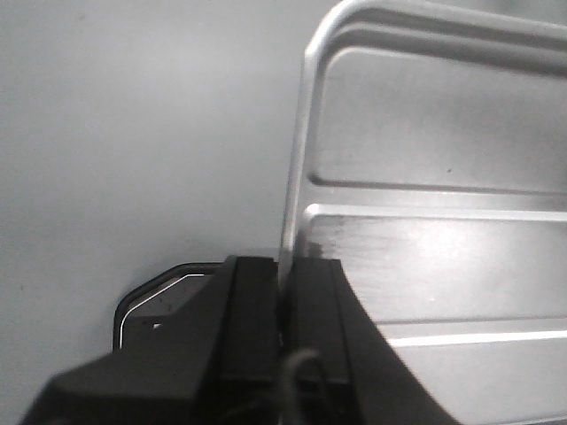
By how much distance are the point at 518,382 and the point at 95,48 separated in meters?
0.963

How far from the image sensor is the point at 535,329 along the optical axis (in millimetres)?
196

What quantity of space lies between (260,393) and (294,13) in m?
1.045

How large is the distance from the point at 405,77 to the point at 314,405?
0.115 meters

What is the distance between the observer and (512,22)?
14.6cm

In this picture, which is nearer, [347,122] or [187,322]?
[187,322]

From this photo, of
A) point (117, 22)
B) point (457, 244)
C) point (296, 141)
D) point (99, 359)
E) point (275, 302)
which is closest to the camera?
point (99, 359)

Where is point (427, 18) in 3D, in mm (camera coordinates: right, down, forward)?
(49, -55, 138)

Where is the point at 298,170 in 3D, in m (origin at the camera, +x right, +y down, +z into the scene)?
(0.008, -0.007, 0.142)

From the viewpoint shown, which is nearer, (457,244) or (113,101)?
(457,244)

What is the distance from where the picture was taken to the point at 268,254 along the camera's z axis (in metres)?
1.053

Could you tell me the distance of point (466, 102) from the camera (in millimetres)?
162

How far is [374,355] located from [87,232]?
3.206ft

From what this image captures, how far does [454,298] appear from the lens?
181 millimetres

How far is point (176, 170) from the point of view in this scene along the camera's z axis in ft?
3.229

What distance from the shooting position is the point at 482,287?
183 millimetres

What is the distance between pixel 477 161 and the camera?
0.170 metres

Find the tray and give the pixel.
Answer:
(444, 178)
